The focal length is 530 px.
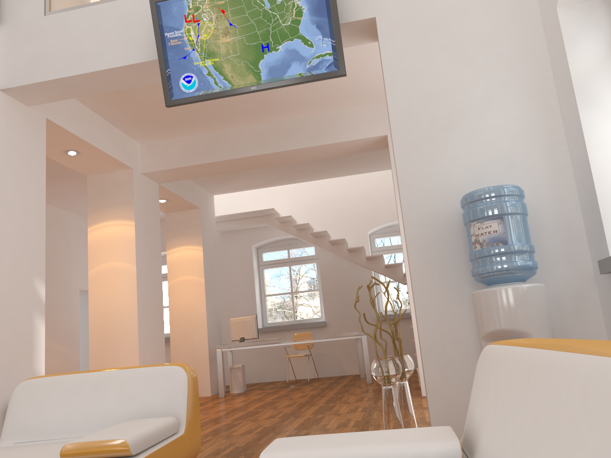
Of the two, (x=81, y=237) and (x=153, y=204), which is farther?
(x=81, y=237)

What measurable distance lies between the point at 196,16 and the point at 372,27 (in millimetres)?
1330

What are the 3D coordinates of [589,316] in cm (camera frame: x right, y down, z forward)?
(176, 54, 328)

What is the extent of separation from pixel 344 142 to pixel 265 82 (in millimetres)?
2604

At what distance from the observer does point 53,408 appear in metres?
2.55

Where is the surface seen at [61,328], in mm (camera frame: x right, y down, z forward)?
(-4140, 1697, 8987)

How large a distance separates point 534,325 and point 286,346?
268 inches

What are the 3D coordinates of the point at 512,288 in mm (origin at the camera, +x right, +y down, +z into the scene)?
(1154, 335, 2953)

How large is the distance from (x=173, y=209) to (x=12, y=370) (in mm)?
4695

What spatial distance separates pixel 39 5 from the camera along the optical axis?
14.8ft

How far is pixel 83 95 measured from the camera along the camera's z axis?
4659mm

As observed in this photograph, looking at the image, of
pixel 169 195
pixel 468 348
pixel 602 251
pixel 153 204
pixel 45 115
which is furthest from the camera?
pixel 169 195

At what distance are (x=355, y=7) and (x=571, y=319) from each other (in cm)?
265

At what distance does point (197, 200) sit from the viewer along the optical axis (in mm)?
8652

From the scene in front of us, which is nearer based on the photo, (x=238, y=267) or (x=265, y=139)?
(x=265, y=139)

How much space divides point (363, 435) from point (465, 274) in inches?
84.2

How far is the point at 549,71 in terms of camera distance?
3598 mm

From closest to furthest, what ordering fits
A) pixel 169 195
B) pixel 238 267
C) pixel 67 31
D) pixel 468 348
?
1. pixel 468 348
2. pixel 67 31
3. pixel 169 195
4. pixel 238 267

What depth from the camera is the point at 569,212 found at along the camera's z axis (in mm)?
3409

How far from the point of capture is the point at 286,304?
1227cm

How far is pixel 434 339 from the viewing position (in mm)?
3419

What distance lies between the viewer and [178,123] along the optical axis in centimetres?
635

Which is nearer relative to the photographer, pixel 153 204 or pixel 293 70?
pixel 293 70
